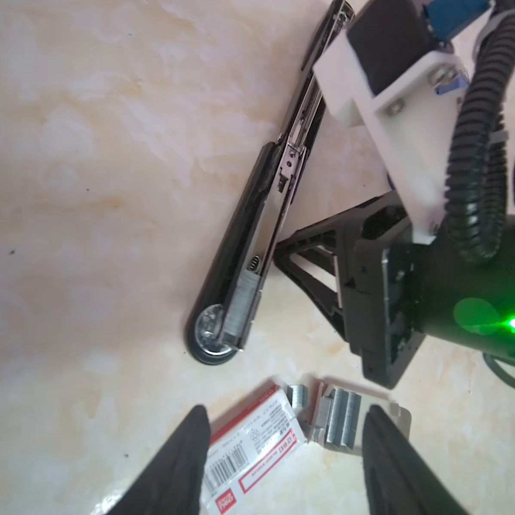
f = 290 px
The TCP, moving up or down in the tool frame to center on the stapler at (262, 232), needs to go 0.016 m up.
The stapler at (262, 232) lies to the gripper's left.
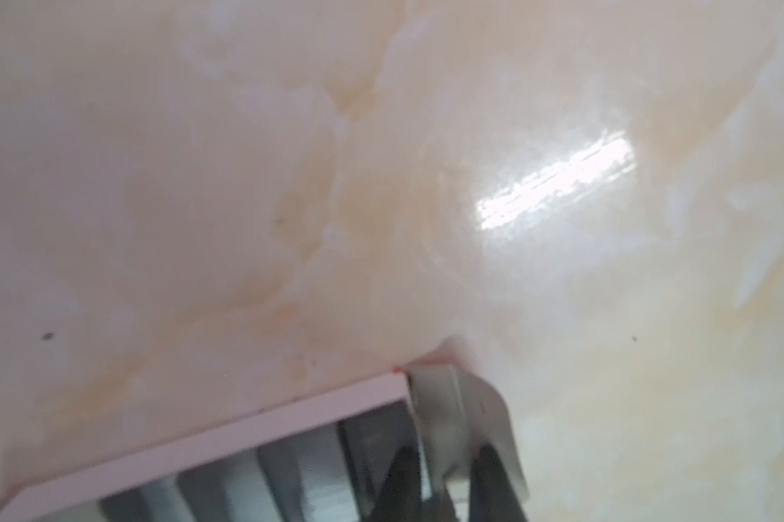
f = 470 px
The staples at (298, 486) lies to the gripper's left.
